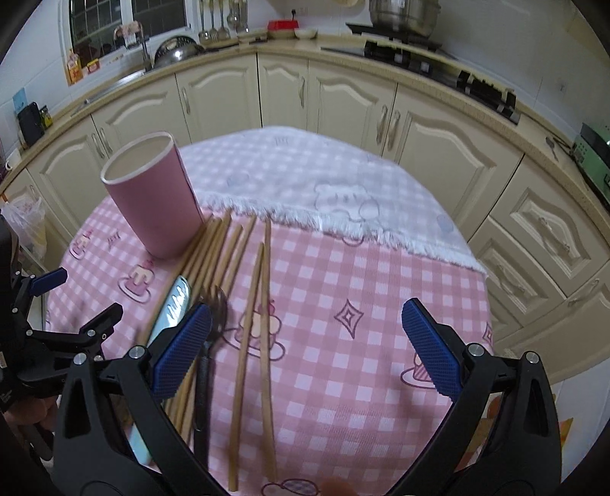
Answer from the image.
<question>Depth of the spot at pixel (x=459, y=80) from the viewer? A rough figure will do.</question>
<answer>The camera is 58 cm from the spot at pixel (x=459, y=80).</answer>
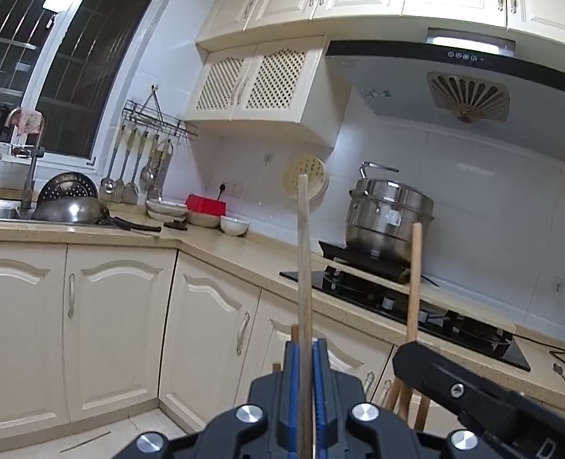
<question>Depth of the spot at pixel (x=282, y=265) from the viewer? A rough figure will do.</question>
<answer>The camera is 113 cm from the spot at pixel (x=282, y=265).</answer>
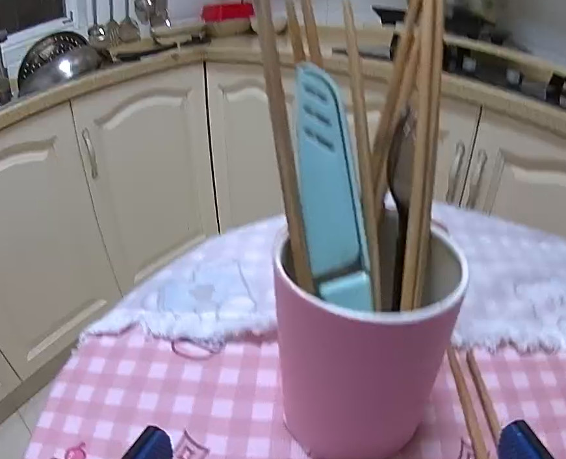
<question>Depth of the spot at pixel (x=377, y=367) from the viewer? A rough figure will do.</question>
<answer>The camera is 14 cm from the spot at pixel (x=377, y=367).</answer>
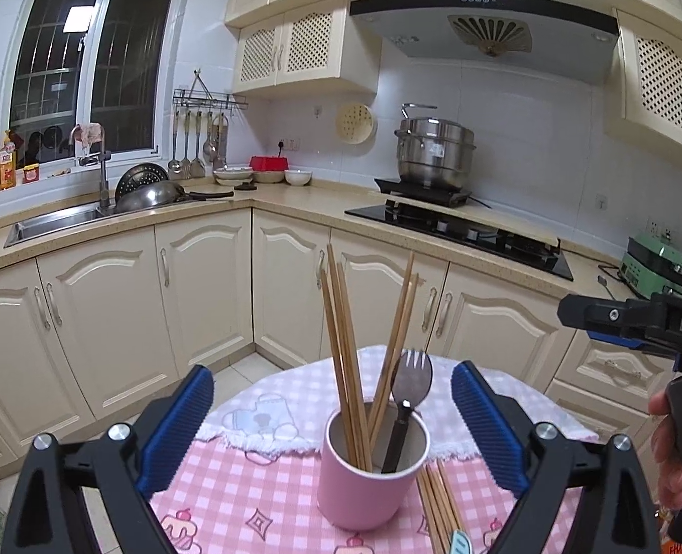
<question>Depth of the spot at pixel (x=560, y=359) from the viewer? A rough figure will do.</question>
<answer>The camera is 67 cm from the spot at pixel (x=560, y=359).</answer>
